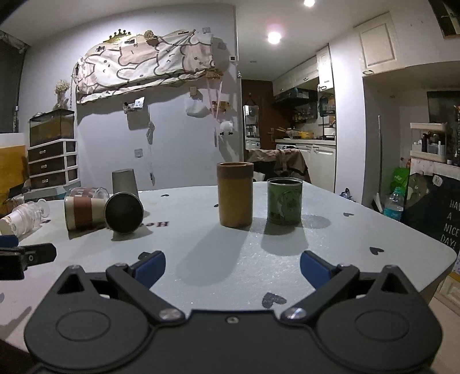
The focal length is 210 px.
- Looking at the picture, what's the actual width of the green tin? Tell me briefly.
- Around 7cm across.
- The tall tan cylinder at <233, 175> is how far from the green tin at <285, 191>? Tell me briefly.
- About 10cm apart.
